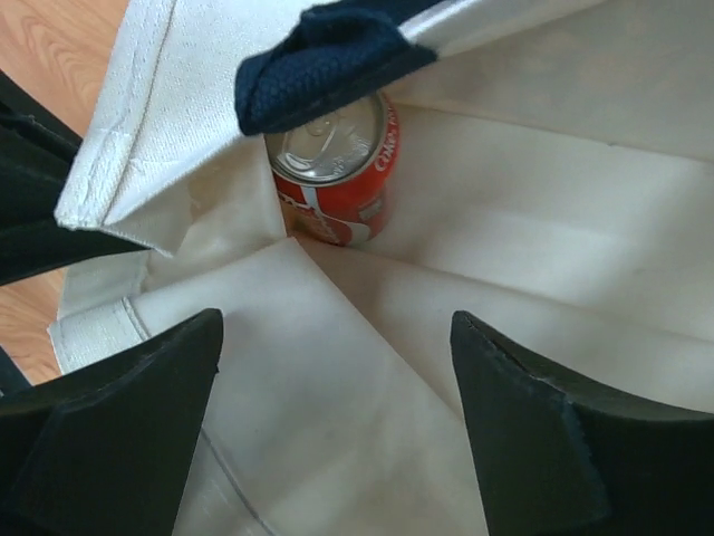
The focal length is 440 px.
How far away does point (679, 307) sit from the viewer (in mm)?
258

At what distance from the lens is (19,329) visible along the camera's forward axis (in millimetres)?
298

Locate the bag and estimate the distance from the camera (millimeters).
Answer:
[536,223], 269 millimeters

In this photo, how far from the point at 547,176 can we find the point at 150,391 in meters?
0.26

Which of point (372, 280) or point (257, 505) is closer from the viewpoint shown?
point (257, 505)

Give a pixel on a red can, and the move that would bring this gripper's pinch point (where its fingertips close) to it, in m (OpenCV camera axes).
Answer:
[336, 168], offset (0.000, -0.057, 0.021)

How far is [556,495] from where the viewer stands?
0.245 ft

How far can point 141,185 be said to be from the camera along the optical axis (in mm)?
113

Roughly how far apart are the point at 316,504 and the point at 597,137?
0.26 metres

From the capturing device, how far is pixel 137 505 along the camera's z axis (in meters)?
0.09

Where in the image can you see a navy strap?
(325, 57)

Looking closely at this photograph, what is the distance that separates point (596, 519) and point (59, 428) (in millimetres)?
86

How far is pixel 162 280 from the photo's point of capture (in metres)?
0.17

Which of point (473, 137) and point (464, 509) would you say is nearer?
point (464, 509)

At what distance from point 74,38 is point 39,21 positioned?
0.03m

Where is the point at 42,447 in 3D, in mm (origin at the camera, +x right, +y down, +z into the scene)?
(-47, 27, 65)

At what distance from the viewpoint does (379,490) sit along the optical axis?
16.1 cm

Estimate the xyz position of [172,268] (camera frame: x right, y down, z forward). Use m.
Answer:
(-0.069, 0.001, 0.165)

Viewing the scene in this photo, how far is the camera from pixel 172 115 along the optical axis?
0.12m

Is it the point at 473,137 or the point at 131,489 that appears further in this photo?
the point at 473,137
